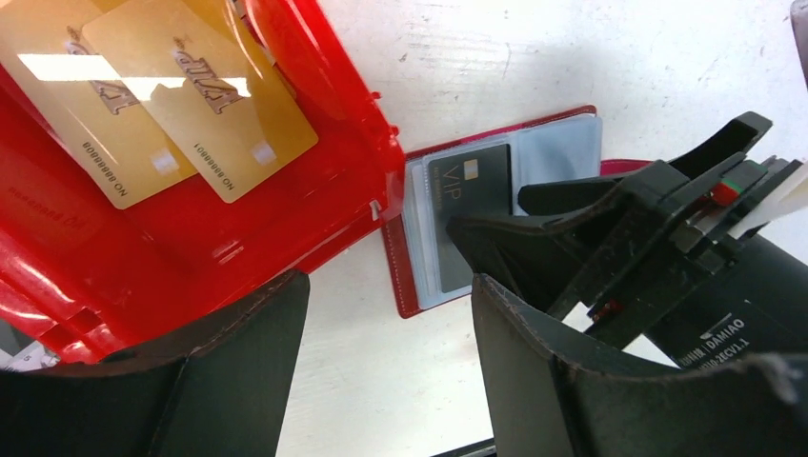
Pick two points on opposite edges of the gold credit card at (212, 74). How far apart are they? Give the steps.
Physical size ≈ 5.4 cm
Endpoints: (157, 120), (254, 40)
Apparent size = √((254 − 157)² + (120 − 40)²) = 126 px
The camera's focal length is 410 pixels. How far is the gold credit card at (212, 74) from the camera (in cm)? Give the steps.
Distance = focal length × physical size ÷ apparent size = 410 × 5.4 ÷ 126 = 17.6 cm
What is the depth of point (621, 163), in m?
0.291
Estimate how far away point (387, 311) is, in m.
0.266
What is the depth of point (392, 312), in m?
0.267
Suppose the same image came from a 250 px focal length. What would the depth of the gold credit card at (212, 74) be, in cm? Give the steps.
Distance = focal length × physical size ÷ apparent size = 250 × 5.4 ÷ 126 = 10.7 cm
